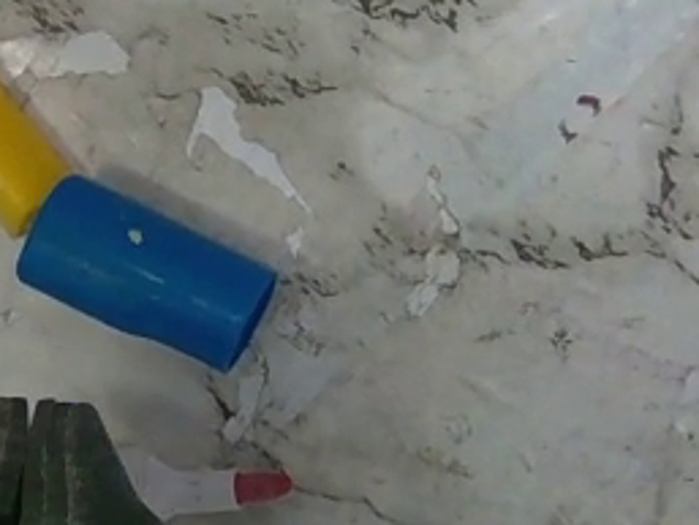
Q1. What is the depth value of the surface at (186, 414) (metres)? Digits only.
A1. 0.165

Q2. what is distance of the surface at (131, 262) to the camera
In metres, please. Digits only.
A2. 0.148

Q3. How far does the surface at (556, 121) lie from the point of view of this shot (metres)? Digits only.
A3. 0.151

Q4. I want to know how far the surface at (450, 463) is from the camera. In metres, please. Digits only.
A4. 0.161

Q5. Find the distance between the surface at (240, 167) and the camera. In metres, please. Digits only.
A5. 0.158

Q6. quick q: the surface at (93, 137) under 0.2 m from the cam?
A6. yes

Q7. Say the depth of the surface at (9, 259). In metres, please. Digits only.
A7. 0.165

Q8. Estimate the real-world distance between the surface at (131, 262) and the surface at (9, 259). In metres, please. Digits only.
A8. 0.027

